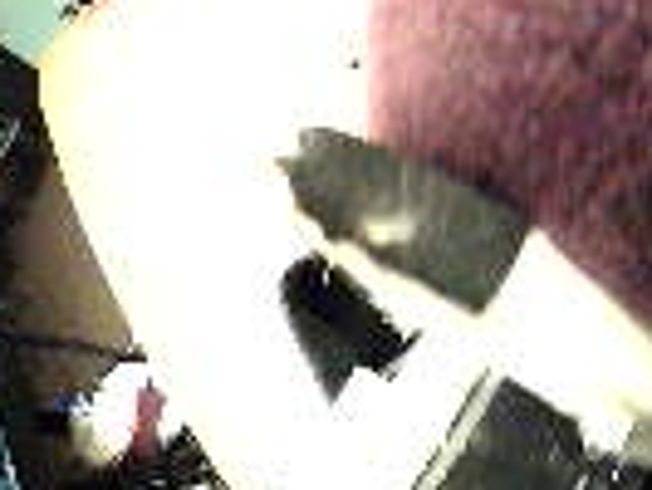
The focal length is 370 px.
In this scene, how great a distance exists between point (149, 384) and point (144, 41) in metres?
1.25

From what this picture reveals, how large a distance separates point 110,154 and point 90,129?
0.25 m

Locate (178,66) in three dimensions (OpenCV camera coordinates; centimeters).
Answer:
(-40.4, -52.4, 94.9)

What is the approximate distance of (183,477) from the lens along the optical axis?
0.94 metres

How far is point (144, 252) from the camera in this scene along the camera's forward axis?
26.62 inches

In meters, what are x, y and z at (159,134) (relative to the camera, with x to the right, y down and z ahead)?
(-0.399, -0.280, 0.829)

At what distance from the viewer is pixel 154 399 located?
107.9 cm

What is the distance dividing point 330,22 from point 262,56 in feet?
0.56

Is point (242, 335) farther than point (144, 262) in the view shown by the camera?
No

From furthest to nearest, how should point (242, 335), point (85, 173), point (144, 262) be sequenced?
point (85, 173)
point (144, 262)
point (242, 335)

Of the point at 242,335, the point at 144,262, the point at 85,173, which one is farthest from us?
the point at 85,173

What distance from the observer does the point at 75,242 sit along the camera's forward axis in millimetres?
2479

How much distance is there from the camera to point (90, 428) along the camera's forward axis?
3.489ft

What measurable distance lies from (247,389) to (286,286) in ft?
1.18

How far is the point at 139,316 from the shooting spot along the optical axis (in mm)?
617

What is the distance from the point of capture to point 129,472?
1.00 meters

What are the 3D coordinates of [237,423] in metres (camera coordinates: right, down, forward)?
(-0.122, 0.253, 0.468)

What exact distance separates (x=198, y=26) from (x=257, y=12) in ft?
0.79

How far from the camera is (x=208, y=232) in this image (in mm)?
628

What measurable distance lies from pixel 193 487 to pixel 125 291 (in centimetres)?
70.0

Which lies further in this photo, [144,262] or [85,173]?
[85,173]

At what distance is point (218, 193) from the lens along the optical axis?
2.156 feet

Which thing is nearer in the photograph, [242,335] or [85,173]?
[242,335]
